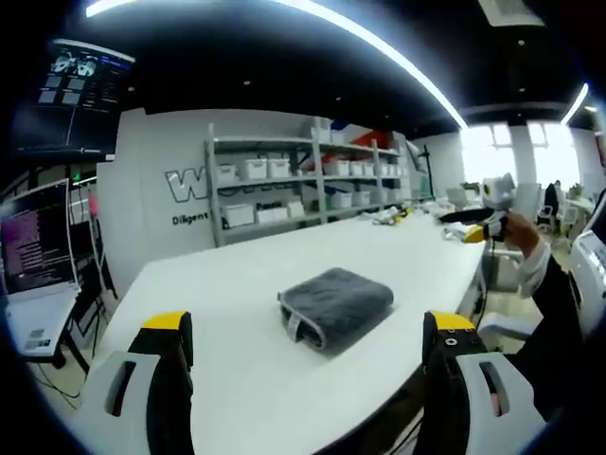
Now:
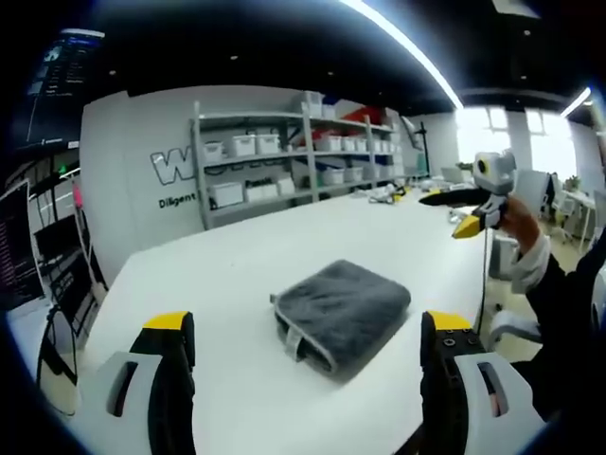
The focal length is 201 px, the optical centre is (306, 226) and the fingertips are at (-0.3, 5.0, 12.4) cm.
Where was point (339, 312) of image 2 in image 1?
[331, 301]
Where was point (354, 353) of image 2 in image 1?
[341, 331]
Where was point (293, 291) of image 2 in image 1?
[295, 289]
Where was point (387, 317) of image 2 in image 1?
[371, 307]
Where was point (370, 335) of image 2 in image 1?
[357, 318]
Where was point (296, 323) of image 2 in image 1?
[297, 310]
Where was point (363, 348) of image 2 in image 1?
[349, 327]
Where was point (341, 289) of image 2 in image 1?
[334, 287]
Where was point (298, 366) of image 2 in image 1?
[297, 345]
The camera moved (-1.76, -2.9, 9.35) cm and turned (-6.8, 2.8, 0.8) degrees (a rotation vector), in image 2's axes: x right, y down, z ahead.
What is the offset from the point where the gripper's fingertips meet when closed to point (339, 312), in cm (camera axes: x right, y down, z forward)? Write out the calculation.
Same point in image 1: (331, 301)
Lens distortion: small
Without the rotation = (331, 301) rotated by (6.8, -2.8, -0.8) degrees = (321, 274)
Shift in y = 274 − 312 = -38 px
Pixels from centre = 274 − 226 = 48 px
Depth = (focal length × move down − pixels from centre × move ahead) / shift = (201 × (-2.9) − 48 × 9.35) / (-38) = (-582.9 − 448.8) / (-38) = -1031.7 / (-38) = 27.2 cm
Right of the camera ≈ 4.8 cm
Down from the camera ≈ 12.5 cm
Offset = (right, down, depth) − fingertips = (4.8, 12.5, 27.2) − (-0.3, 5.0, 12.4) = (5.1, 7.5, 14.8) cm
Would the fingertips close on that exact spot? no
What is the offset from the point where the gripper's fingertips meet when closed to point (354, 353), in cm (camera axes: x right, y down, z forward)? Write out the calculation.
Same point in image 1: (341, 331)
Lens distortion: too large to triangulate
Depth by eye ≈ 21.1 cm
Right of the camera ≈ 6.0 cm
Down from the camera ≈ 16.0 cm
Offset = (right, down, depth) − fingertips = (6.0, 16.0, 21.1) − (-0.3, 5.0, 12.4) = (6.3, 11.0, 8.7) cm
Would the fingertips close on that exact spot? no
